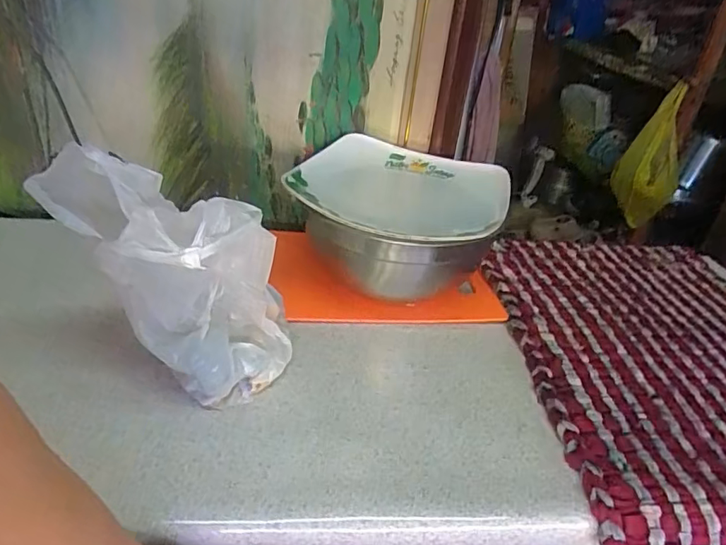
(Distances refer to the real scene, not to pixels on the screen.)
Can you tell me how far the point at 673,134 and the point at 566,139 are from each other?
0.591 meters

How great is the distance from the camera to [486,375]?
487 mm

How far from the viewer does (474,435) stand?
42.7 centimetres

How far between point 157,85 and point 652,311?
0.650 m

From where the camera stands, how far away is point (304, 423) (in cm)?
42.2

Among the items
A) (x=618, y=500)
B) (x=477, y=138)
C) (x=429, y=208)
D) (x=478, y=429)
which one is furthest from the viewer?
(x=477, y=138)

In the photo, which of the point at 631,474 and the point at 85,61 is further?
the point at 85,61

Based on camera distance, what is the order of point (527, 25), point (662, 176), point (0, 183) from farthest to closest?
point (527, 25) → point (662, 176) → point (0, 183)

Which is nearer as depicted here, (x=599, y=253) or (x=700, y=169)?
(x=599, y=253)

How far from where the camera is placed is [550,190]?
236.0cm

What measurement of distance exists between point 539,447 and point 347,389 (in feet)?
0.550

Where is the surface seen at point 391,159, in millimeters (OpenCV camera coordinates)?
(36, -143, 652)

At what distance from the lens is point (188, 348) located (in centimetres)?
39.8

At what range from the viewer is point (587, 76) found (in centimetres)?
217.1

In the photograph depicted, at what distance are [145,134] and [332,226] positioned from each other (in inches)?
12.55

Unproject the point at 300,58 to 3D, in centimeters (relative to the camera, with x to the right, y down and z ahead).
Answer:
(-7.8, -26.7, 64.3)

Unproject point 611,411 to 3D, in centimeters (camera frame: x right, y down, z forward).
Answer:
(22.1, 12.4, 45.7)

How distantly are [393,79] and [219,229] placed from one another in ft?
1.348

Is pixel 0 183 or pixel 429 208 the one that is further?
pixel 0 183

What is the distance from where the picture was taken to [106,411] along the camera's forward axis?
409 millimetres

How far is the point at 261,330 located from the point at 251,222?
12.8cm

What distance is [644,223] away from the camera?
165.4cm

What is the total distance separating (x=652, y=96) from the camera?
6.913ft
